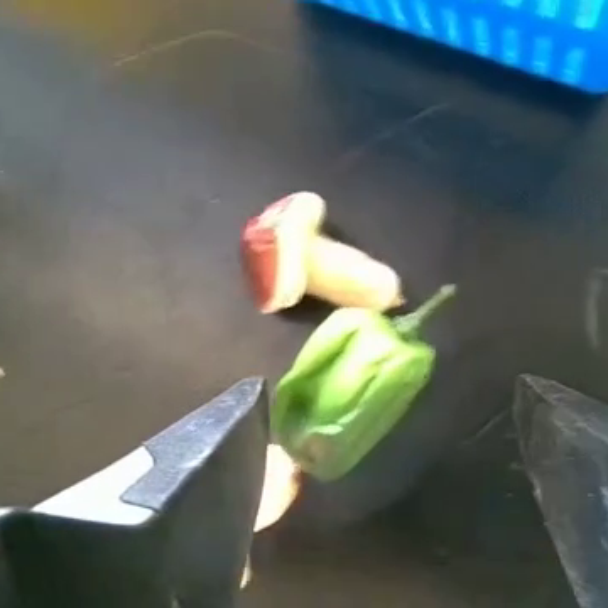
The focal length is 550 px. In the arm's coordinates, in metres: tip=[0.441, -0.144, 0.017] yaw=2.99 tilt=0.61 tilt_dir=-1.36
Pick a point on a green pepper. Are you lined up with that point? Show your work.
Green pepper: at (352, 389)
Going straight down, the gripper lands at: (405, 398)
Error right in the image ≈ -0.009 m
Error up in the image ≈ 0.002 m
Image right, in the arm's axes = (cos(yaw), sin(yaw)) = (cos(2.99), sin(2.99)) = (-0.989, 0.151)
Image up, in the arm's axes = (-sin(yaw), cos(yaw)) = (-0.151, -0.989)
Move = error right × image right + error up × image up = -0.009 × (-0.989, 0.151) + 0.002 × (-0.151, -0.989) = (0.009, -0.003) m
Target = tip + move = (0.441, -0.144) + (0.009, -0.003) = (0.450, -0.147) m
Distance to move = √(0.009² + (-0.003)²) = 0.009 m
Lined up (within 0.02 m)? 0.009 < 0.02, so yes
